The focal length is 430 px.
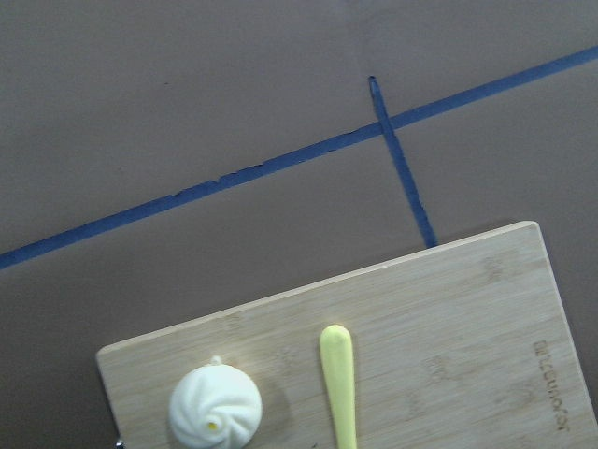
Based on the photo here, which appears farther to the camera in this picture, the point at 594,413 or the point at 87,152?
the point at 594,413

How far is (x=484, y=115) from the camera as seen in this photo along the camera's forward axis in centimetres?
33.2

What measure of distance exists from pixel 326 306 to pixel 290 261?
42 mm

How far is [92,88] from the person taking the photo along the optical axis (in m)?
0.31

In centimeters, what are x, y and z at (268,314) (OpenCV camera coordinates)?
(-2.2, 6.1, 30.4)

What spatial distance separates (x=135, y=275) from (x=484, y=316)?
25.3 cm

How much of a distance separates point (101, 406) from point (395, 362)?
0.692ft

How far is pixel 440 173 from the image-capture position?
329mm

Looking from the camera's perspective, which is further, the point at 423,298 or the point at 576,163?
the point at 576,163

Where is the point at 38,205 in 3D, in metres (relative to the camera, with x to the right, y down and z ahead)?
(-0.184, -0.015, 0.307)

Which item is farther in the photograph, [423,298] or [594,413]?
[594,413]

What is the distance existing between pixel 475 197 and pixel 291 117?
0.15 metres

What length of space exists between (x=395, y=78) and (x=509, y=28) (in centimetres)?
9.9

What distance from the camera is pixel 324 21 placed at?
324 millimetres

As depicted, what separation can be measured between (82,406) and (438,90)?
347 mm

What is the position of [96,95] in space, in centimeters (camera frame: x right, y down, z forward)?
(-14.5, -9.4, 31.1)

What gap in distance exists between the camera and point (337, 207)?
0.32 metres

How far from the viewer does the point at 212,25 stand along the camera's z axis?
12.51 inches

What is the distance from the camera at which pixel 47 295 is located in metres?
0.31

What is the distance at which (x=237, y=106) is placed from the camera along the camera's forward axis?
0.32 metres

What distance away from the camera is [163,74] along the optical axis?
315 mm
